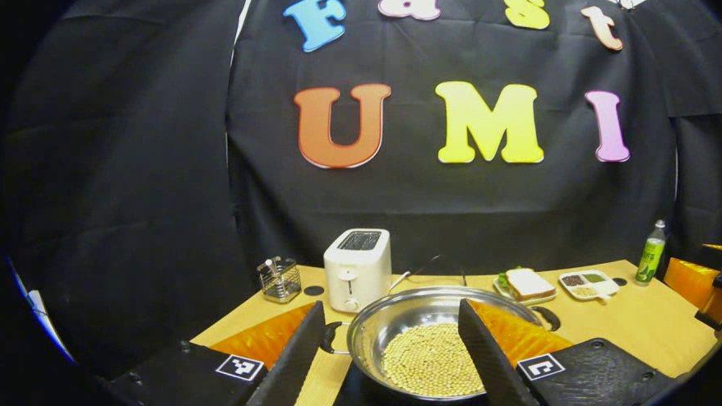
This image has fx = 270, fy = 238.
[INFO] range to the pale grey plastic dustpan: Not in view
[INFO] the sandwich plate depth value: 48 cm
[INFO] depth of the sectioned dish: 42 cm
